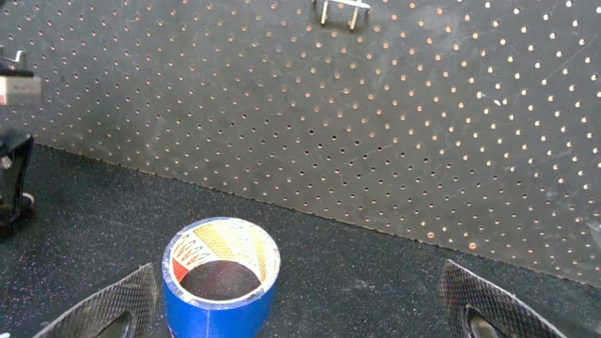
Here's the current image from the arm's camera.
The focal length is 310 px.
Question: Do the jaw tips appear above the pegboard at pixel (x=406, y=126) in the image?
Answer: No

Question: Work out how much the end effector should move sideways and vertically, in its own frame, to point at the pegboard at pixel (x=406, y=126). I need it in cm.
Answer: 10.6 cm to the right and 3.5 cm down

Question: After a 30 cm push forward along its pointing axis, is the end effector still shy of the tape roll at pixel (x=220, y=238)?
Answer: No

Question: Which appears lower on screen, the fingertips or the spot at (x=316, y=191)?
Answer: The fingertips

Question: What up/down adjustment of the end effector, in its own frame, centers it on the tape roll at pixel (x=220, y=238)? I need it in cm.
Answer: 10.8 cm down

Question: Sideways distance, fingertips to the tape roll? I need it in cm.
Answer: 7.3 cm to the left

